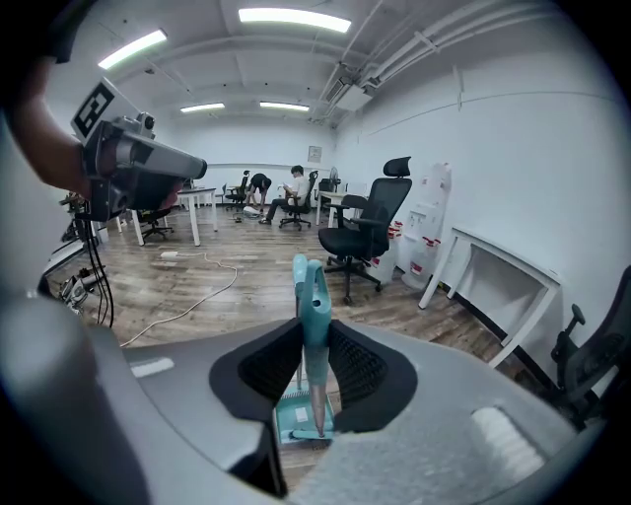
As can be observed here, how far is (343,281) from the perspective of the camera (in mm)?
1414

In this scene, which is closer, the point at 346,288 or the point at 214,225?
the point at 346,288

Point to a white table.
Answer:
[503,252]

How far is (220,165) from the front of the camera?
12.866 ft

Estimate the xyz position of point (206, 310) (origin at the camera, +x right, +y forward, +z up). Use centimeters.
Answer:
(-78.9, 87.6, -44.8)

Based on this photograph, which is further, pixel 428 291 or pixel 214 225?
pixel 214 225

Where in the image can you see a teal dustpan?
(293, 417)

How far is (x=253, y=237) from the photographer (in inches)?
87.70

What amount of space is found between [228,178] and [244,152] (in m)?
0.969

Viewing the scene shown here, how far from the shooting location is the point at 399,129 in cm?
176.2

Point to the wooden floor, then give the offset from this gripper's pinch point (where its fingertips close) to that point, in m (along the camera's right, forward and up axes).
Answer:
(196, 287), offset (-1.027, 0.947, -0.289)

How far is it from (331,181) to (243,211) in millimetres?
2469

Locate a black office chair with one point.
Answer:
(362,228)

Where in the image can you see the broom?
(312,287)

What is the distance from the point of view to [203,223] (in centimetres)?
265.1

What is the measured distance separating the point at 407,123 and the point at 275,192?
411.4 cm

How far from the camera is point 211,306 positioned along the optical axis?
0.919 meters

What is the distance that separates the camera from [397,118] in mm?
1746

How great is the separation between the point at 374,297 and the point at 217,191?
17.679 ft

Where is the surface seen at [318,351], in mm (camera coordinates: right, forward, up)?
(2, 97, -77)

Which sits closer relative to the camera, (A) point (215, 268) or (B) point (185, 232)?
(A) point (215, 268)

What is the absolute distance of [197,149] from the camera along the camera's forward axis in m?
3.481
